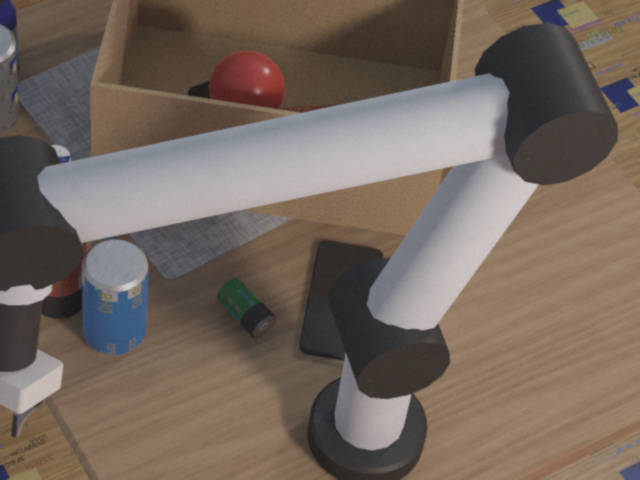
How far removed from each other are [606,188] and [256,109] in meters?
0.45

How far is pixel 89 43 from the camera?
222.2 centimetres

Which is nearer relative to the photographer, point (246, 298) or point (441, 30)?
point (246, 298)

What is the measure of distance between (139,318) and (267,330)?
14.7 cm

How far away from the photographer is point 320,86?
2.21 m

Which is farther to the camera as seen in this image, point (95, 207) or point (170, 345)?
point (170, 345)

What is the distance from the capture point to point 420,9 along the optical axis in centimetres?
216.4

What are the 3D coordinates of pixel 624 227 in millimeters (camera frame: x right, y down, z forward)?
(347, -14, 2125)

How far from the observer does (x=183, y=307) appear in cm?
200.1

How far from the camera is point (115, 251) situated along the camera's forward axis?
1.89 meters

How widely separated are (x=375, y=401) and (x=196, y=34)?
2.061 feet

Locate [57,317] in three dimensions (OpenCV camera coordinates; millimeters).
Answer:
(-278, 82, 1975)

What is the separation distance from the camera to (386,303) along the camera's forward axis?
1706 millimetres

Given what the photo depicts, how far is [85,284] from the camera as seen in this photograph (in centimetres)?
187.8

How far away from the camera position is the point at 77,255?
1.58 metres

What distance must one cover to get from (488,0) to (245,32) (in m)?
1.26

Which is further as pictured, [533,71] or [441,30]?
[441,30]
